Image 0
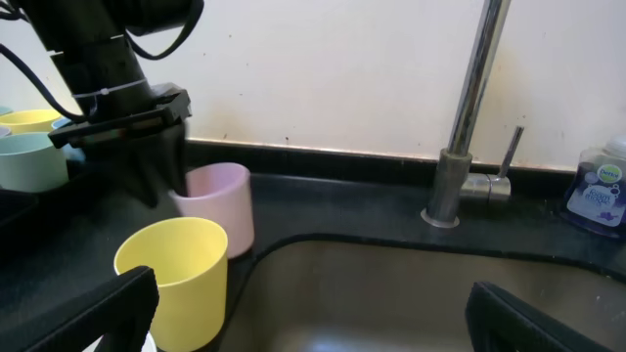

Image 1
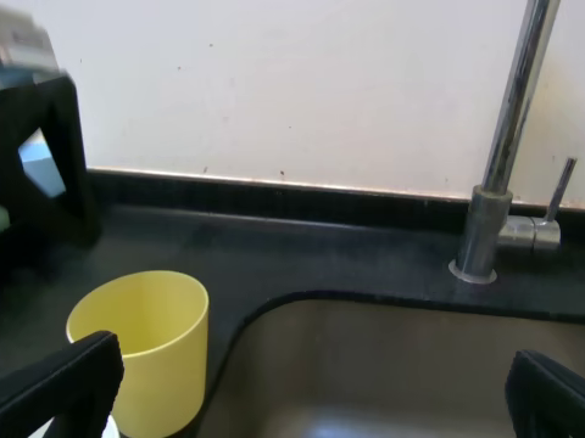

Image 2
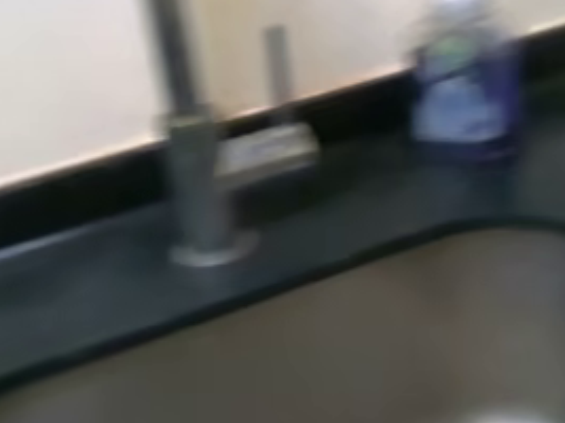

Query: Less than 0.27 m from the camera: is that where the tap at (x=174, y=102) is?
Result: no
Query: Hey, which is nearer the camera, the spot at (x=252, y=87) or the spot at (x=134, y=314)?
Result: spot at (x=134, y=314)
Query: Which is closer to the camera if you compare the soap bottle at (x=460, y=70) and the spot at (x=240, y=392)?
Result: spot at (x=240, y=392)
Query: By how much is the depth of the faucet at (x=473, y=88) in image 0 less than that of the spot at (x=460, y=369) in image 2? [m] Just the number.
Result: 0.111
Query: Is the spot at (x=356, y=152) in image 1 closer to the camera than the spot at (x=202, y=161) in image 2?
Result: no
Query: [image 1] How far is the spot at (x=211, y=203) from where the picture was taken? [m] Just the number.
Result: 0.515
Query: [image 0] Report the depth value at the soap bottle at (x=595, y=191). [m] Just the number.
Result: 0.404
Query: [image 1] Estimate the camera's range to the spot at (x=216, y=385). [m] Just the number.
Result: 0.283
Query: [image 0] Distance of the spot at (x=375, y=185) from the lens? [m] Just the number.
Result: 0.490
